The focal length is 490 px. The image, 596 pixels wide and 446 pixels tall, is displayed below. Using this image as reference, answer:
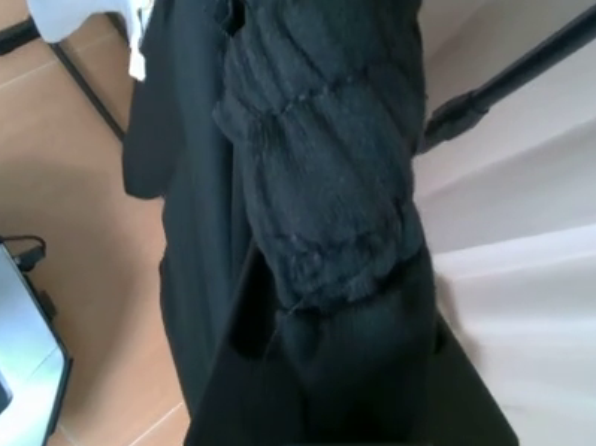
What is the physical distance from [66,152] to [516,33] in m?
0.936

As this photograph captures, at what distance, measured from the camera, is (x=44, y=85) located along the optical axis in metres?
1.085

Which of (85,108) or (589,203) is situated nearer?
(589,203)

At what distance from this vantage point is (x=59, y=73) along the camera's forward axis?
1104 mm

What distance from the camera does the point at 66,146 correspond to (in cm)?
108.2

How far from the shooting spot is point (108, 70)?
1.157 metres

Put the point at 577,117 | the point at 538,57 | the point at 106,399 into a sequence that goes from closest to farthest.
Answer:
the point at 538,57, the point at 577,117, the point at 106,399

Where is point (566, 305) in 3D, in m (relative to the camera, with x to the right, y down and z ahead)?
(0.441, 0.135, 0.790)

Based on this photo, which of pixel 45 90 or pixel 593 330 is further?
pixel 45 90

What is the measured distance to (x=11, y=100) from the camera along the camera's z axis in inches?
41.42

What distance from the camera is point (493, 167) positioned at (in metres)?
0.789

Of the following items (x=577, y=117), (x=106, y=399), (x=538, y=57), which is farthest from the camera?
(x=106, y=399)

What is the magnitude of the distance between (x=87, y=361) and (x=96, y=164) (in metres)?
0.447

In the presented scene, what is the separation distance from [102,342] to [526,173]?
2.980 ft

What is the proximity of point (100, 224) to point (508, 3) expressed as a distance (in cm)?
90.7

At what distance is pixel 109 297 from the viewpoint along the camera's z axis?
41.99 inches

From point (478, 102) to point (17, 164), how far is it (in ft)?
3.271

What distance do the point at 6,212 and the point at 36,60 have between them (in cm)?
36.7

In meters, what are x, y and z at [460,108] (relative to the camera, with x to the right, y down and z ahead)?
(0.142, -0.100, 0.421)

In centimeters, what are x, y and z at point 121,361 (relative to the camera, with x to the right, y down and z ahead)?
(-39.4, 31.2, 105.3)

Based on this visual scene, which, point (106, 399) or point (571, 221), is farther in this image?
point (106, 399)

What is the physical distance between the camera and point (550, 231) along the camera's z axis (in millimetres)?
749

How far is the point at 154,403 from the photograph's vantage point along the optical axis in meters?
1.064
